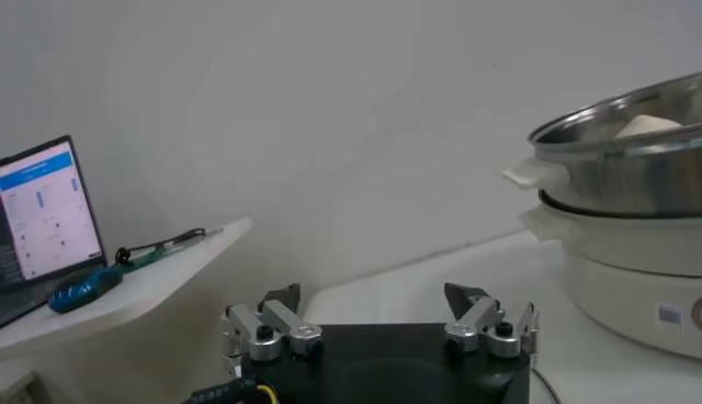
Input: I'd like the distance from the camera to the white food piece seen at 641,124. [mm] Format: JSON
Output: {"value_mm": 420}
